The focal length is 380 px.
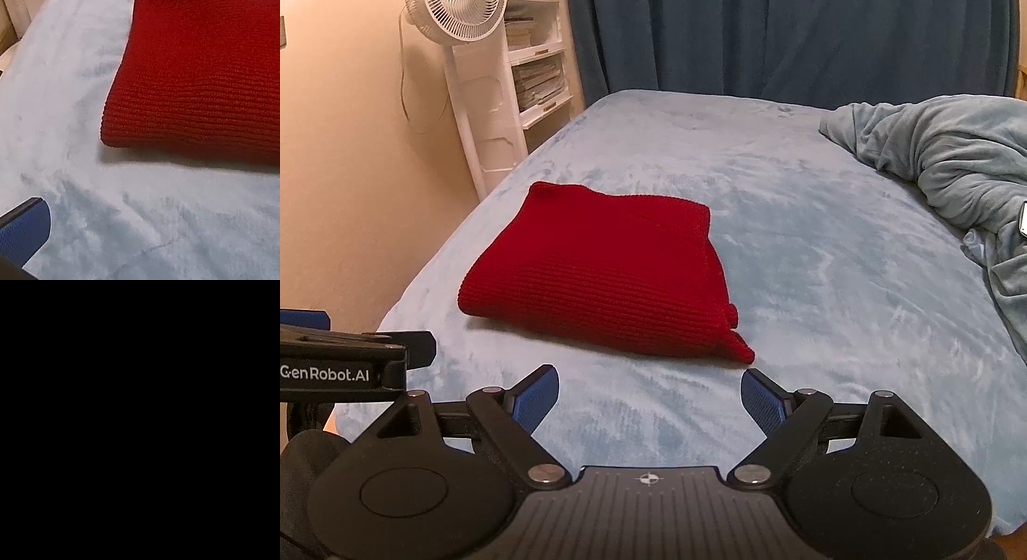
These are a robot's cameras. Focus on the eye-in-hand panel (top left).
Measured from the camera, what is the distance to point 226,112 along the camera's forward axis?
325mm

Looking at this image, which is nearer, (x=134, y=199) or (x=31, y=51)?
(x=134, y=199)

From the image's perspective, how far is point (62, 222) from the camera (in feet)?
1.107

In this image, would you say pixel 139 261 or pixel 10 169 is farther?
pixel 10 169

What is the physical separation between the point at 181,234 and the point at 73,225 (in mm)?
95

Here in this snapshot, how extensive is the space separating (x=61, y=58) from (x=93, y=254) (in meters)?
0.277

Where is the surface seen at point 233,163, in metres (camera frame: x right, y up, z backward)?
(0.089, -0.023, -0.358)

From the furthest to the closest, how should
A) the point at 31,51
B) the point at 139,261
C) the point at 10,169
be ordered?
the point at 31,51
the point at 10,169
the point at 139,261

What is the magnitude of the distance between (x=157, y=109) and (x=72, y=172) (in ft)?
0.349

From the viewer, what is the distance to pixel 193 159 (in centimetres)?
36.7

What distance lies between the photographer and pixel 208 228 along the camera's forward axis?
1.047 feet

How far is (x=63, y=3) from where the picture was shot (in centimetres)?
58.9

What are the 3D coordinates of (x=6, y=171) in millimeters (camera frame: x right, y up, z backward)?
(-138, -33, -381)

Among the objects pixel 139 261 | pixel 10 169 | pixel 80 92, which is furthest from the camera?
pixel 80 92

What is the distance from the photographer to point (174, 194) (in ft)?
1.128

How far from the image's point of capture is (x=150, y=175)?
36.0cm

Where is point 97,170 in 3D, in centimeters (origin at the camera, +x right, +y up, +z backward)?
(-4.1, -2.9, -37.0)

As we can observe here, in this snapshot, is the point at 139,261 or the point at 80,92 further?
the point at 80,92

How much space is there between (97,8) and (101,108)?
0.222m

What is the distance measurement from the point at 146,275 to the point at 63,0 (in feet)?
1.534

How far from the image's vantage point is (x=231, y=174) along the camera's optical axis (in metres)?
0.350

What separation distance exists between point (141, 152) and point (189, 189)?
6.4 cm

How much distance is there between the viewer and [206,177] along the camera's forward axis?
0.352 meters
